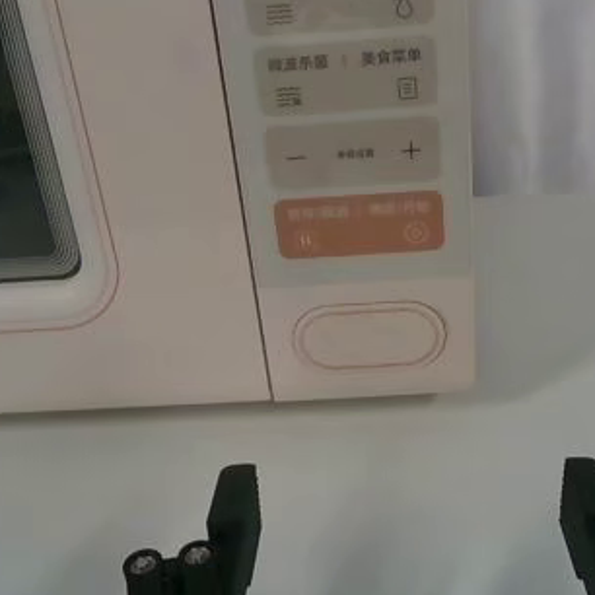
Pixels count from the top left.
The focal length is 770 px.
the orange key width, estimated ... 2cm
the button depth ... 29cm
straight-line distance the orange key located at (360, 226) to the button located at (370, 337) ... 5cm
the button overall length ... 6cm
the orange key end-to-end length ... 6cm
